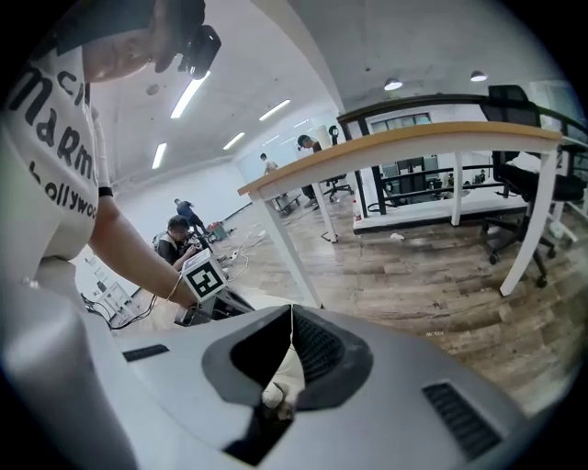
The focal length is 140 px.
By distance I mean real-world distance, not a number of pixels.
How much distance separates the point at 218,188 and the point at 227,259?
4.423 meters

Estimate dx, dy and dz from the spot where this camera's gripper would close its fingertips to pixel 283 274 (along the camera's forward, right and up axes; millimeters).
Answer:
(1109, -80, -277)

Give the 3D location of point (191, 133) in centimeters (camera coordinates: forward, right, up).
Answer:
(343.2, -344.4, 352.0)

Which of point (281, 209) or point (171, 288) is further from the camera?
point (281, 209)

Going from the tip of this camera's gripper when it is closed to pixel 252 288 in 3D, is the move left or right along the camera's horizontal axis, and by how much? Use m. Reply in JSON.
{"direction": "left", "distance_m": 0.368}

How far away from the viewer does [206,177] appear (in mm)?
4781

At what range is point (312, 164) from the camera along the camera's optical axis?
331 mm

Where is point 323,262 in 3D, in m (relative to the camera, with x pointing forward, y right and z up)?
(1.130, 0.255, -0.216)

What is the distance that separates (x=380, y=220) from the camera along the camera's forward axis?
1.129 meters

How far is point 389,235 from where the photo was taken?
3.466 feet

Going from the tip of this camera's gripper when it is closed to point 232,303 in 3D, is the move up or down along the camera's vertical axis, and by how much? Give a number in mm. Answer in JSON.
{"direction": "down", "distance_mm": 90}

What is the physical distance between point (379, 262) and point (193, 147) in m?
6.762

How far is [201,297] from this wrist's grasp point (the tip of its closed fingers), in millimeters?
207

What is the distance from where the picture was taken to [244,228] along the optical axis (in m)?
3.225

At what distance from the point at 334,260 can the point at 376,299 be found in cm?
47.2

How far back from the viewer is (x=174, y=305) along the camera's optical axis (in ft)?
4.758

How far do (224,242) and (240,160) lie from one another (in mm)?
4455

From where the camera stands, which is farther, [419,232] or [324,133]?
[419,232]

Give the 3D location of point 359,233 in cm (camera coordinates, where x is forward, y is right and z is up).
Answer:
(123.5, 62.5, 3.3)

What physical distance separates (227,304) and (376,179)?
1314 mm

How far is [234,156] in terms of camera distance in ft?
17.870

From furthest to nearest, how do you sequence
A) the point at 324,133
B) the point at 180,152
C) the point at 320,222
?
the point at 180,152
the point at 320,222
the point at 324,133

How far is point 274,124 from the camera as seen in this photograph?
179.24 inches

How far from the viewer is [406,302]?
572 mm

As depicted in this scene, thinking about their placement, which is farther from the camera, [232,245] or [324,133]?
[232,245]

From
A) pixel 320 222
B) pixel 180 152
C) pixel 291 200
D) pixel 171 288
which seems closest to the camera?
pixel 171 288

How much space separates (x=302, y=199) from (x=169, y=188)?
4.743m
